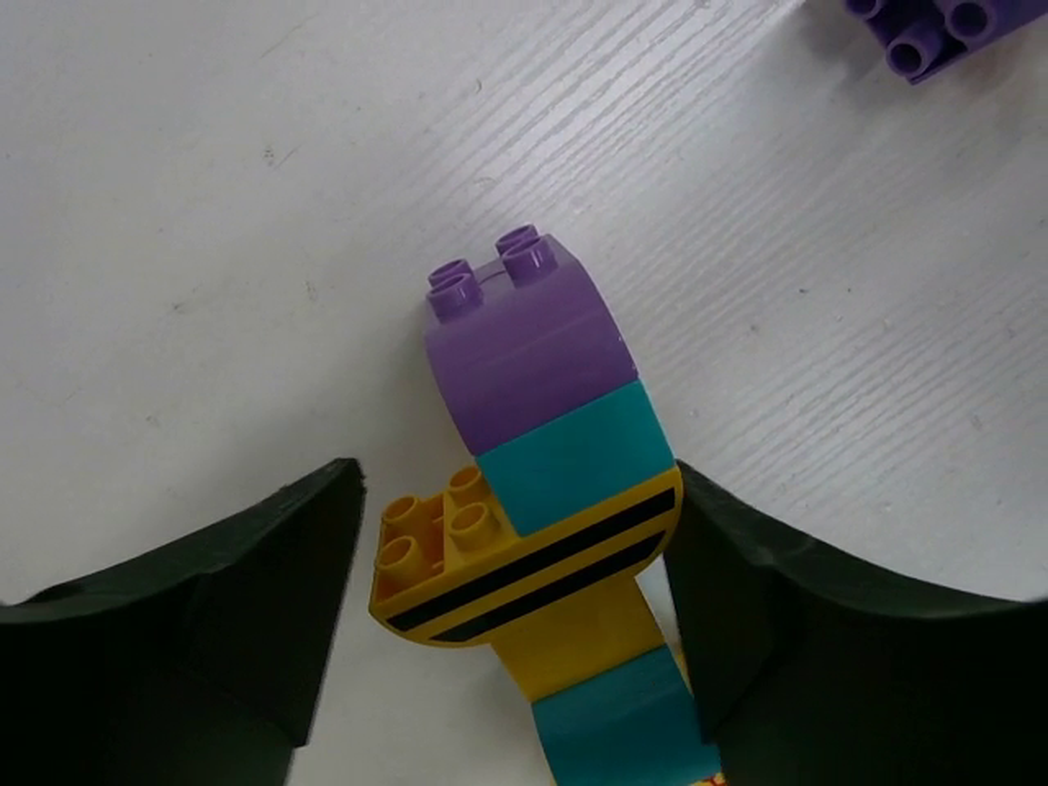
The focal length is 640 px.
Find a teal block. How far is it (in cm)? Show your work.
Position in the image: (601, 449)
Opposite edges: (498, 498), (657, 422)
Size in pixels = sqrt((657 - 498)^2 + (498 - 422)^2) = 176 px
Actual size: about 3.1 cm
Distance from the camera = focal length * actual size / size in pixels = 640 * 3.1 / 176 = 11.3 cm
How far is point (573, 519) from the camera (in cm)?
11.4
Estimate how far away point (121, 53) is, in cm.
14.7
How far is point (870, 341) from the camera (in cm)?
16.9
